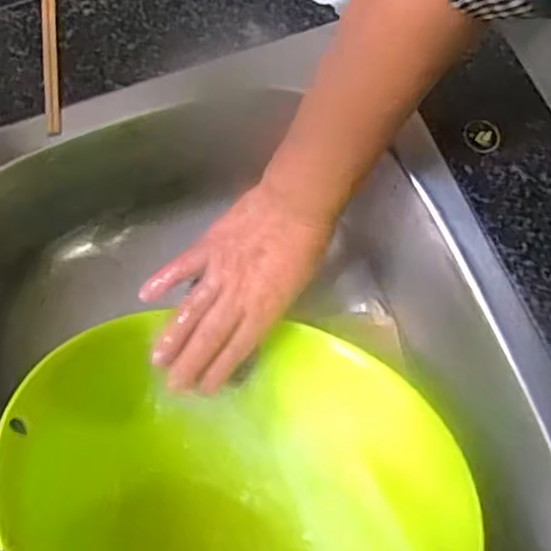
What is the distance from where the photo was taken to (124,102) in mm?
457

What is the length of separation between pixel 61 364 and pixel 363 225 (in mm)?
276

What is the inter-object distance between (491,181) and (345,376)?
0.177m

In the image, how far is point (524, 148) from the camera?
46.4cm

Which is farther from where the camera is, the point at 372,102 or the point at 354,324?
the point at 354,324

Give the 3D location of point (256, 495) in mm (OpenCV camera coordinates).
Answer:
(-15, 150, 499)

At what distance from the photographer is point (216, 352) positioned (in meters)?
0.487

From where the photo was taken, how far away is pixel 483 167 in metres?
0.458

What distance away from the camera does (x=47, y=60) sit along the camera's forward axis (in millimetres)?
459

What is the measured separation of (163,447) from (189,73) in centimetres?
27.4

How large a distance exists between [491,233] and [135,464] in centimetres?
29.5

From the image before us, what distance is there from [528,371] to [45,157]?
0.351m

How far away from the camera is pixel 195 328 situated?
480 millimetres

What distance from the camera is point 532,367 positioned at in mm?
435

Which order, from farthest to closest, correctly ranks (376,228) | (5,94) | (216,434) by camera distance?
(376,228) → (216,434) → (5,94)

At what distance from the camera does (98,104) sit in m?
0.455

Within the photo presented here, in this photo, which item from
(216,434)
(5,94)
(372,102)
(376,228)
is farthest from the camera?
(376,228)

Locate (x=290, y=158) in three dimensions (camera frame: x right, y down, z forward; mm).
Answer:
(9, -77, 418)

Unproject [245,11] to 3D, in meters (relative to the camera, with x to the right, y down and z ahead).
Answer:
(-0.023, -0.204, 0.480)

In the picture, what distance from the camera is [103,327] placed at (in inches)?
18.83

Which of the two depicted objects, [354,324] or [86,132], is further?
[354,324]
